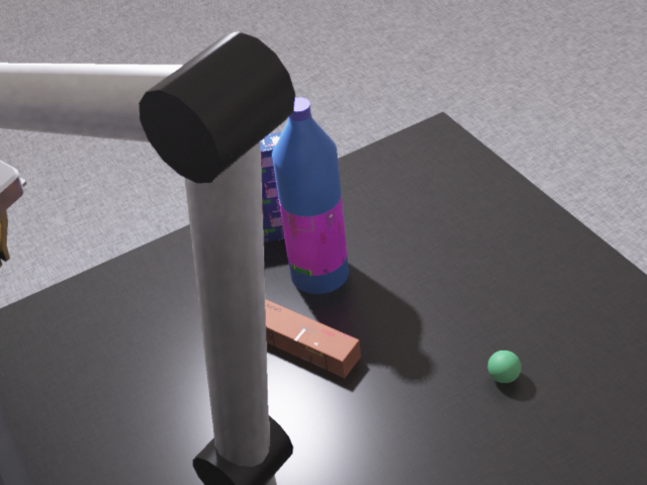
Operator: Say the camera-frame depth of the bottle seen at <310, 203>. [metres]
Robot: 1.32
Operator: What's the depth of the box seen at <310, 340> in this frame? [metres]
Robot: 1.33
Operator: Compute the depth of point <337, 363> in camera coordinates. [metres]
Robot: 1.31
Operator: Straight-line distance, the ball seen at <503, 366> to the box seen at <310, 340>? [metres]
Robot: 0.26
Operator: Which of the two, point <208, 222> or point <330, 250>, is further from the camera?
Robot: point <330, 250>
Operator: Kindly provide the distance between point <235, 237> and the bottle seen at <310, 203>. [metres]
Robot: 0.59
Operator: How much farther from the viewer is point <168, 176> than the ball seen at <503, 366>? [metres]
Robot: 1.56
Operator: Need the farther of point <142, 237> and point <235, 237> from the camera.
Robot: point <142, 237>
